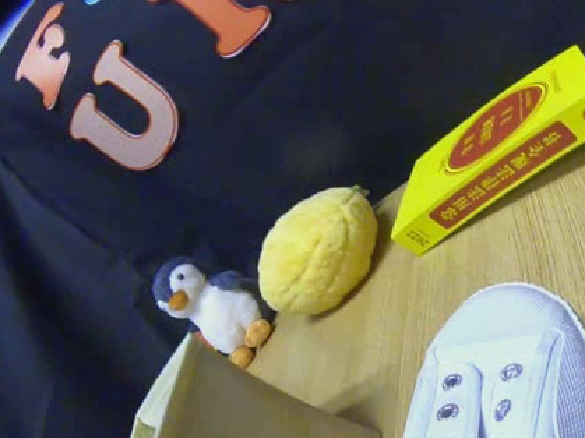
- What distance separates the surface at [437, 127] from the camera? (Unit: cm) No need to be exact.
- 72 cm.
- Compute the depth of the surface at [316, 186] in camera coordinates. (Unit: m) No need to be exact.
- 0.89 m.
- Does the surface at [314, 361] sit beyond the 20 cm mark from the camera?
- Yep.
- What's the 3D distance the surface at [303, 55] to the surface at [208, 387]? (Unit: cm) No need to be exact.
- 63 cm.
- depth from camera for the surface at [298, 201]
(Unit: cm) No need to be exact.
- 93 cm.
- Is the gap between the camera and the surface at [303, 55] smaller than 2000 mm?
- Yep.
